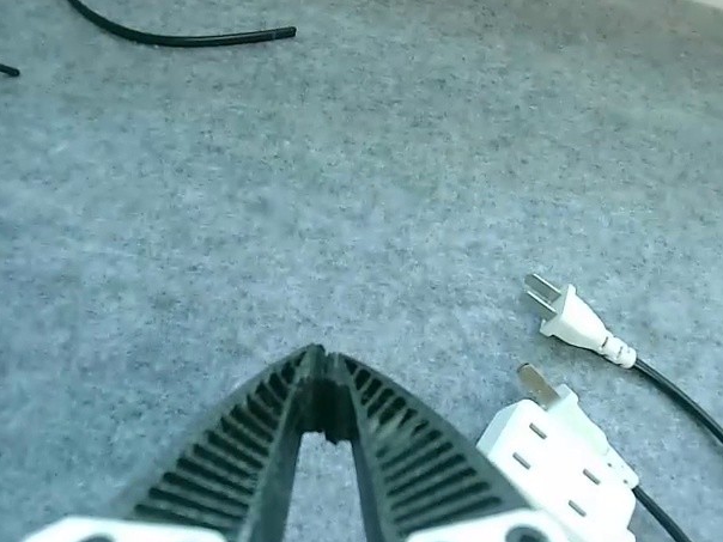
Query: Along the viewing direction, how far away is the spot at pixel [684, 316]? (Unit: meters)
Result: about 0.249 m
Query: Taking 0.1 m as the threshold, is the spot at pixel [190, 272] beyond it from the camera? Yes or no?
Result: yes
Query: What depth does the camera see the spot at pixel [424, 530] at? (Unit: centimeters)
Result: about 8.0 cm
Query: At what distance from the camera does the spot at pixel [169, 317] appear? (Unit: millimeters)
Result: about 196 mm
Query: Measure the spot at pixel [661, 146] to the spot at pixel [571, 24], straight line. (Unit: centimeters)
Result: about 11.6 cm
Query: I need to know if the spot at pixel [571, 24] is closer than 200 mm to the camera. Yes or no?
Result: no
